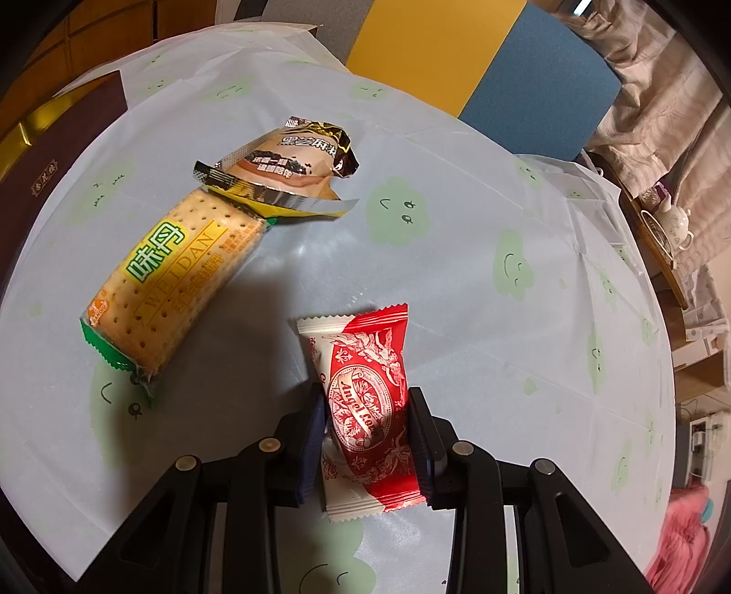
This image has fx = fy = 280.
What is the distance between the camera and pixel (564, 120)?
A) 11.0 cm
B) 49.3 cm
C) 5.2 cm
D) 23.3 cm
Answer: B
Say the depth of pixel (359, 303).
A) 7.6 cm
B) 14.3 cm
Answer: B
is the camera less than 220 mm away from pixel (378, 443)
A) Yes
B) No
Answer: A
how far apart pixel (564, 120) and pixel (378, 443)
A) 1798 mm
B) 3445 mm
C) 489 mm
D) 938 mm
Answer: D
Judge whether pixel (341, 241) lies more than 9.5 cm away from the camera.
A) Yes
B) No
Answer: A
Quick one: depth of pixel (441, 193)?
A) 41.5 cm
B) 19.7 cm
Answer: B
